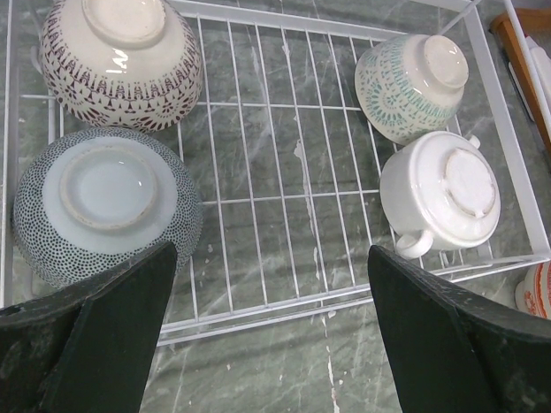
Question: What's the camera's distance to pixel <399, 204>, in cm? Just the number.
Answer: 29.8

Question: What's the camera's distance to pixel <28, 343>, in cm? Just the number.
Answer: 6.1

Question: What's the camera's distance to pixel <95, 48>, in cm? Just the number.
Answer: 21.1

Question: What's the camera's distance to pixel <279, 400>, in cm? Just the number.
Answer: 28.7

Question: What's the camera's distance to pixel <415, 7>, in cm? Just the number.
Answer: 48.7

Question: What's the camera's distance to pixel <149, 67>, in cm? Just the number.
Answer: 22.4

